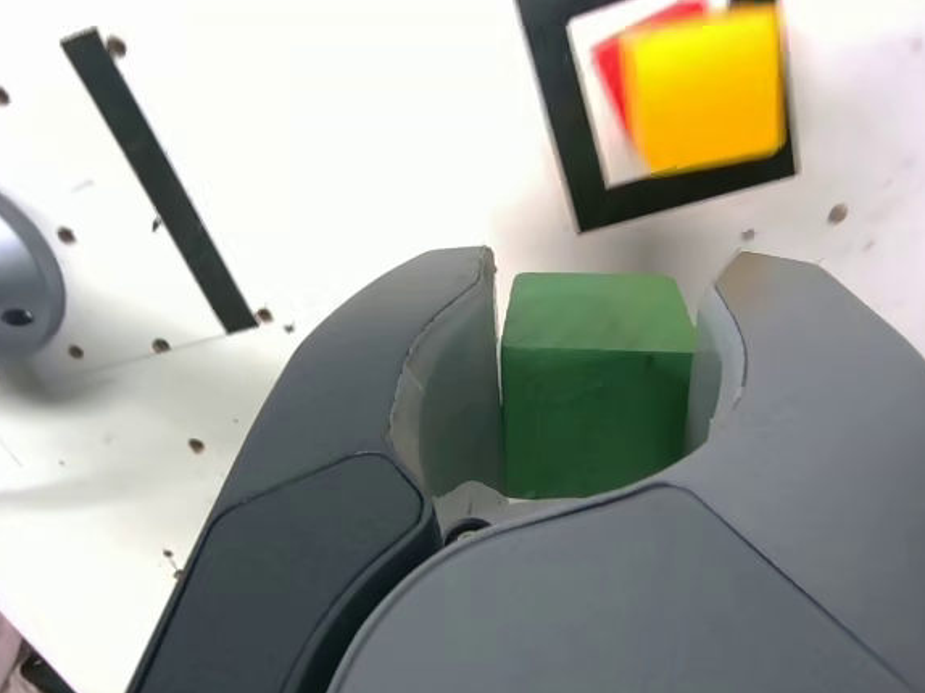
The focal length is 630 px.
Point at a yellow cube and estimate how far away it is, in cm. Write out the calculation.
Position in the image: (701, 79)
Opposite edges: (625, 102), (781, 78)
Span in pixels = √((781 - 625)² + (102 - 78)²) = 158 px
Actual span ≈ 4.4 cm
Depth = focal length · actual span / span in pixels = 630 · 4.4 / 158 = 17.5 cm
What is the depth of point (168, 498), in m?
0.386
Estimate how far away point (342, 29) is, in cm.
25.7
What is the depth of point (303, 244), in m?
0.301
